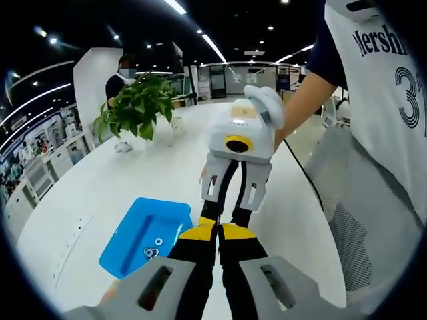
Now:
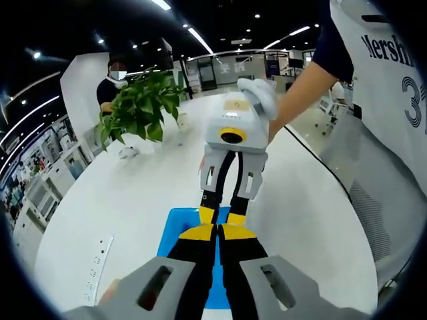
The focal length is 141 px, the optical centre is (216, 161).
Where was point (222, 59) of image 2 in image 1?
[235, 68]
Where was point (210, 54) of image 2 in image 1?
[223, 62]
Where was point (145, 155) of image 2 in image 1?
[136, 152]
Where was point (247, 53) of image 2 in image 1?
[259, 65]
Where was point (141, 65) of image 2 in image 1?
[154, 66]
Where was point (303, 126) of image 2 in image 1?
[306, 143]
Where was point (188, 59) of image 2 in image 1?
[201, 65]
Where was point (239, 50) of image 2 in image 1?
[251, 61]
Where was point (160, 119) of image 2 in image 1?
[152, 120]
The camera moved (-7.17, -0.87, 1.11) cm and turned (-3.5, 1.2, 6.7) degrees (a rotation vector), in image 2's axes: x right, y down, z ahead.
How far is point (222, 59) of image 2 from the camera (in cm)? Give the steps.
Match in image 1: (235, 68)
Lens distortion: too large to triangulate
Depth by eye ≈ 487.3 cm
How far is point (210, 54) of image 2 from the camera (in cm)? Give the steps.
Match in image 1: (223, 62)
Lens distortion: too large to triangulate
Depth by eye ≈ 477.8 cm
